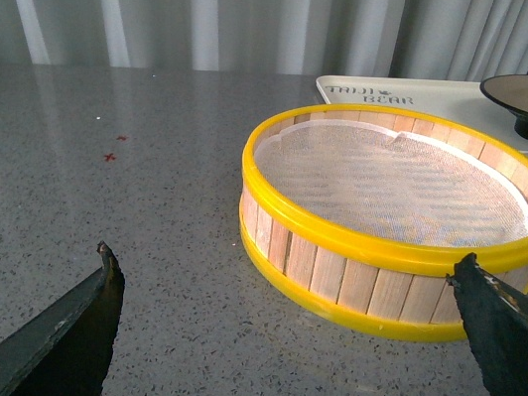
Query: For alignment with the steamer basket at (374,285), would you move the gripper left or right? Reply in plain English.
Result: Right, judging by the image.
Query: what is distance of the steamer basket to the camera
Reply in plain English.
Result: Approximately 21.6 cm.
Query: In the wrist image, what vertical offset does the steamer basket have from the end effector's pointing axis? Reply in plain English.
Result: I'd say 8.3 cm down.
